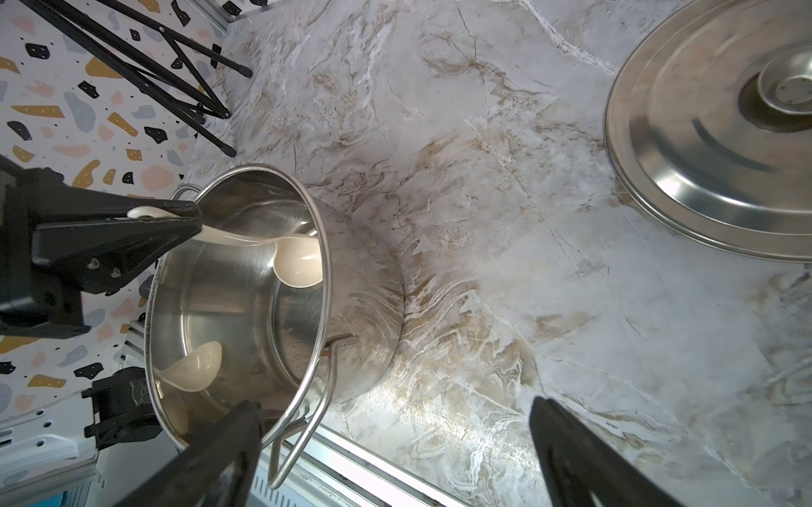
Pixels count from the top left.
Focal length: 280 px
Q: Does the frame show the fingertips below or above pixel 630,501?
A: above
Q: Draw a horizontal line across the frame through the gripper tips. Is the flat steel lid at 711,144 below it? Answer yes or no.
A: no
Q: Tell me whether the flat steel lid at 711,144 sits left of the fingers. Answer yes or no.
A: no
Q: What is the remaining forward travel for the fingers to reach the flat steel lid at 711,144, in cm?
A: 21.3 centimeters
